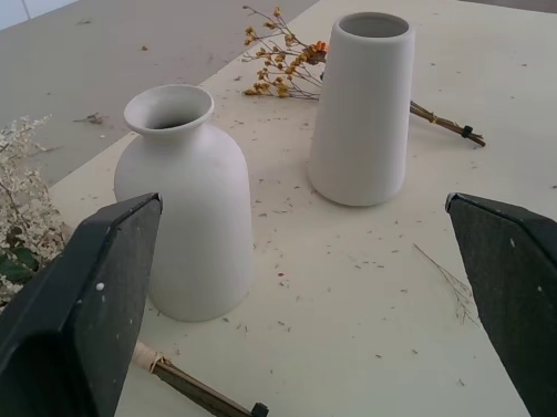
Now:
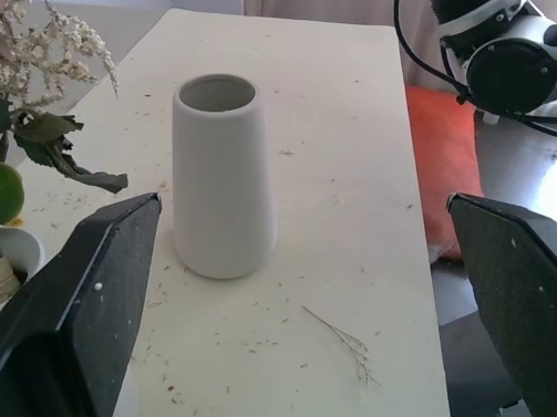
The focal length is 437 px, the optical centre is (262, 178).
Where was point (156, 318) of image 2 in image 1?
[280, 222]
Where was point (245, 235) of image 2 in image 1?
[373, 165]
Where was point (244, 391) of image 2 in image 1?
[343, 295]
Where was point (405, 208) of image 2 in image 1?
[549, 187]
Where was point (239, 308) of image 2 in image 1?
[354, 232]
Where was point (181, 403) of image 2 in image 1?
[287, 287]
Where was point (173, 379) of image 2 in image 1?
[284, 269]
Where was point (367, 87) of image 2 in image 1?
[536, 72]
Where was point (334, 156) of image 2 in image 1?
[482, 128]
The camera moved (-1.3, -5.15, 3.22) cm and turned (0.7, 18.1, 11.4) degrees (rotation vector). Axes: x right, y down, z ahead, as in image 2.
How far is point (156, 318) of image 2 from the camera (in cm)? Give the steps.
Same point in image 1: (280, 222)
Lens distortion: small
Without the rotation = (280, 222) rotated by (-0.7, -18.1, -11.4) degrees = (149, 239)
Parallax in y = 239 - 318 = -79 px
Pixels from centre = 239 - 178 = 61 px
Depth = (focal length × move down - pixels from centre × move ahead) / parallax = (437 × (-5.15) - 61 × 3.22) / (-79) = (-2250.55 - 196.42) / (-79) = -2446.97 / (-79) = 31.0 cm
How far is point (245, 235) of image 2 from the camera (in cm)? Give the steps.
Same point in image 1: (373, 165)
Lens distortion: small
Without the rotation = (373, 165) rotated by (-0.7, -18.1, -11.4) degrees = (229, 163)
Parallax in y = 163 - 235 = -72 px
Pixels from centre = 163 - 178 = -15 px
Depth = (focal length × move down - pixels from centre × move ahead) / parallax = (437 × (-5.15) - (-15) × 3.22) / (-72) = (-2250.55 - (-48.3)) / (-72) = -2202.25 / (-72) = 30.6 cm
